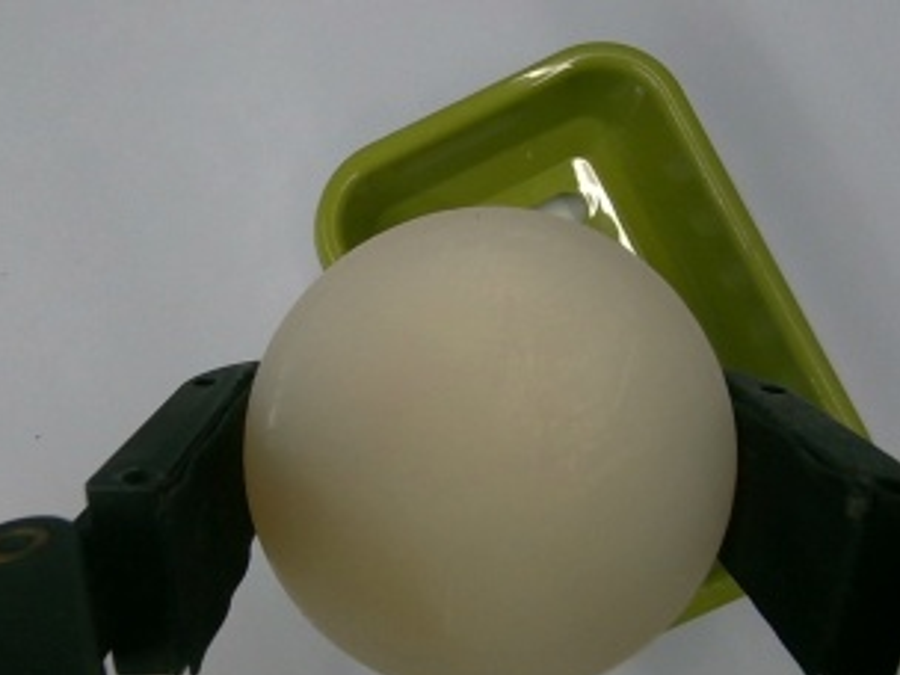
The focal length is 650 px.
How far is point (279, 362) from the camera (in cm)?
8.1
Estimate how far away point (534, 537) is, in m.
0.075
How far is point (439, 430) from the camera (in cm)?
7.5
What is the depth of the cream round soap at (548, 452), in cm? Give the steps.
True size ≈ 6.1 cm
Edges: (247, 452), (732, 452)
Size in the image = 732 - 247 = 485 px
Distance from the camera = focal length × true size / size in the image = 650 × 6.1 / 485 = 8.2 cm
